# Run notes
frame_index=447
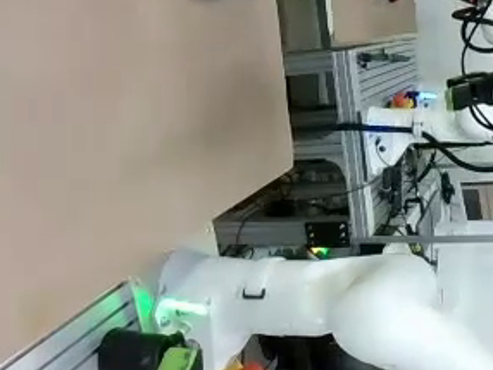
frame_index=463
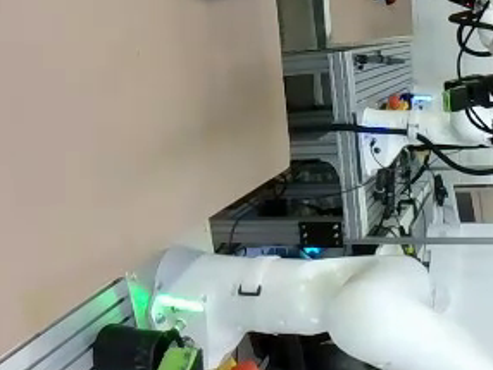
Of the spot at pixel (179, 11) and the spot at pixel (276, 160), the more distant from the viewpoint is the spot at pixel (276, 160).
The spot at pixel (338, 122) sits 73 inches from the camera.
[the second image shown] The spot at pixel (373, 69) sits 78 inches from the camera.
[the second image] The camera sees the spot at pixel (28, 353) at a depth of 28 inches.
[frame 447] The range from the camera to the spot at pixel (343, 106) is 72 inches.
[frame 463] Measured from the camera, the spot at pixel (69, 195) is 23 inches away.
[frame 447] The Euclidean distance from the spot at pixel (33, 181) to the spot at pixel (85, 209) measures 3 inches.
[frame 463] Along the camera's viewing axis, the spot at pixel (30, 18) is 21 inches out.
